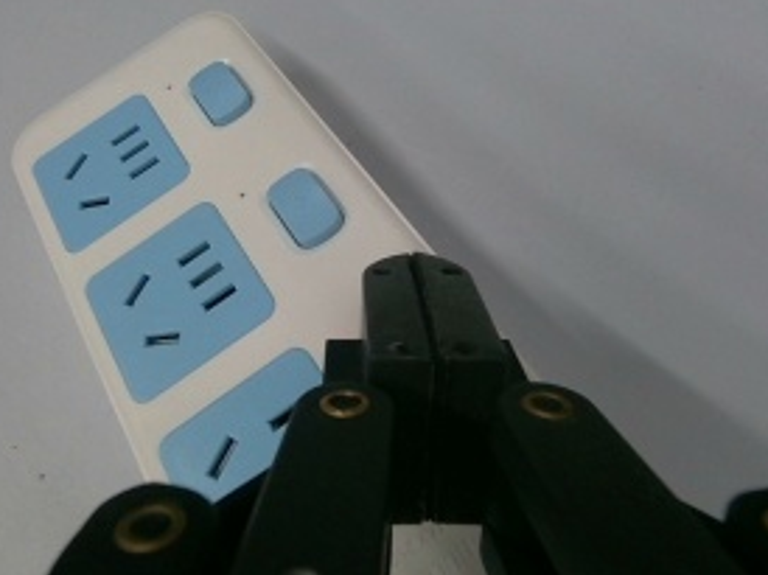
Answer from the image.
Camera directions only: what left/right, up/down and forward/back move takes the power strip at (x=217, y=217) to the small blue button at (x=304, y=203)? Right 1.9 centimeters; up 0.3 centimeters; back 0.4 centimeters.
With an aperture of 3 centimeters, is the gripper too narrow for the small blue button at (x=304, y=203)? (yes/no) No.
